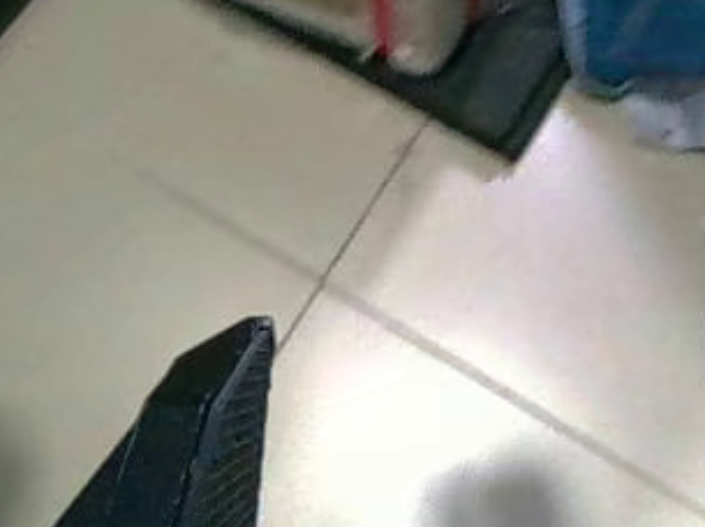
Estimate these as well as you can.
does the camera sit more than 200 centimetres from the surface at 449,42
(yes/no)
no
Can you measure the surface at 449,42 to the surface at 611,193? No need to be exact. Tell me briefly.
Roughly 18 centimetres.
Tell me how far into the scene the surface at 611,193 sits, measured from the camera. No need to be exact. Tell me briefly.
76 centimetres.
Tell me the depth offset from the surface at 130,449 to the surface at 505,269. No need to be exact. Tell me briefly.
Close to 67 centimetres.
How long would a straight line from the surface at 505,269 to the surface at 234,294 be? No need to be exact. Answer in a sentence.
That's roughly 22 centimetres.
